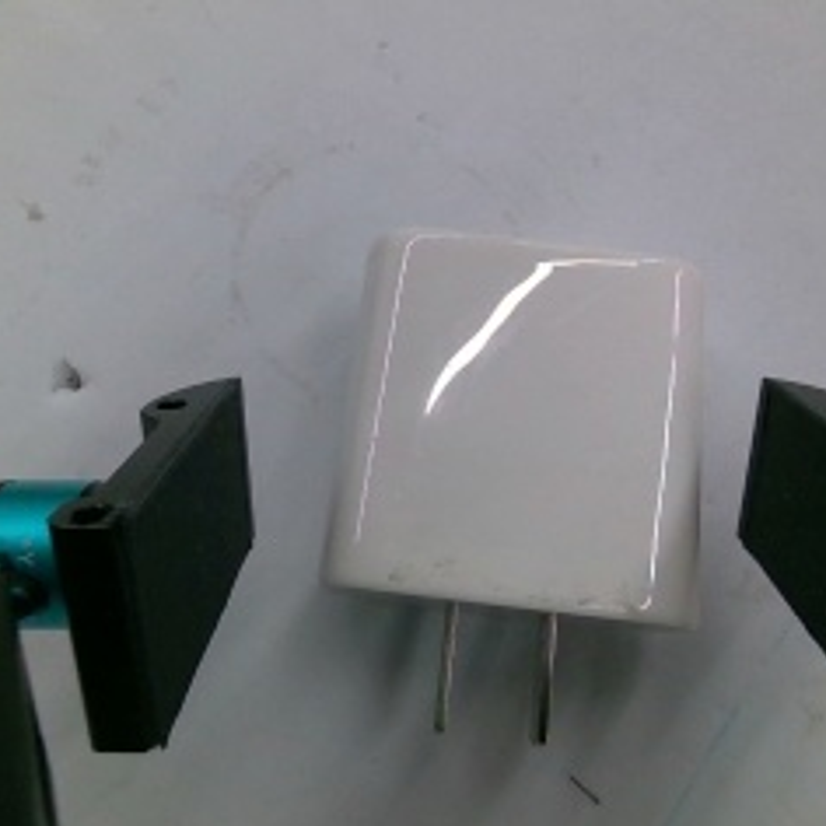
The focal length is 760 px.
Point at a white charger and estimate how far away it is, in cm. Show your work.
Location: (516, 502)
Opposite edges: (342, 470), (694, 507)
Span in pixels = √((694 − 342)² + (507 − 470)²) = 354 px
Physical span ≈ 4.4 cm
Distance from the camera = focal length × physical span / span in pixels = 760 × 4.4 / 354 = 9.4 cm
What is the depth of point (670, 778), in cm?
10.9
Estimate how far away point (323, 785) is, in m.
0.108
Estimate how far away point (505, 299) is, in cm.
10.0
